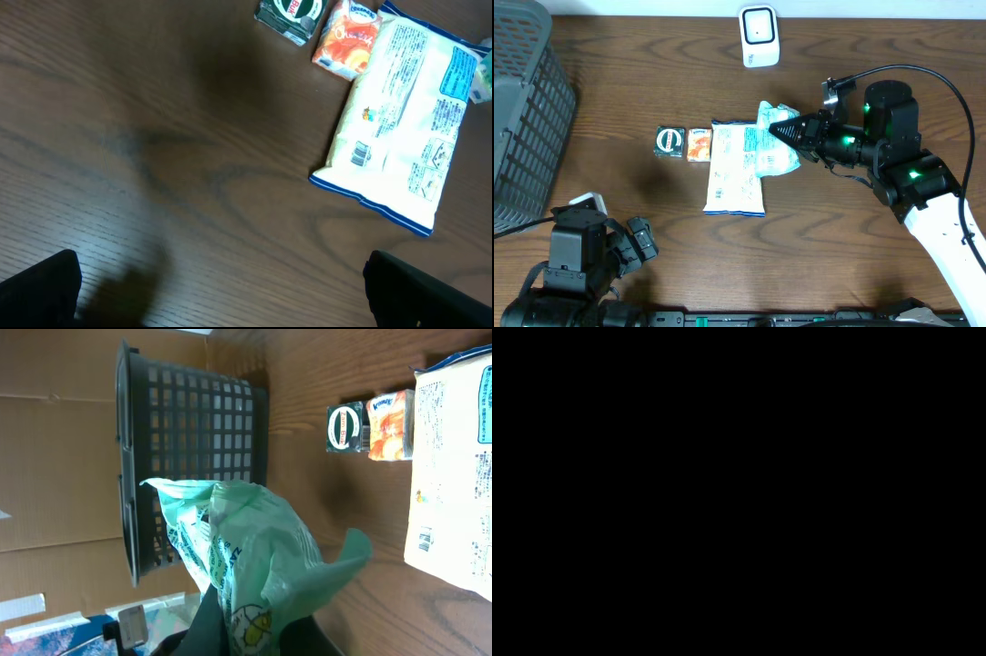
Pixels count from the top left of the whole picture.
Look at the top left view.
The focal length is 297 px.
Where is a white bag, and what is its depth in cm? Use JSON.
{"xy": [405, 118], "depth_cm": 29.8}
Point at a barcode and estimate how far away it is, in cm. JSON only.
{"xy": [362, 152], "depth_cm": 29.5}
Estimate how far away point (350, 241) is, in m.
0.323
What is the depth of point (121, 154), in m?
0.267
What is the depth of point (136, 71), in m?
0.275
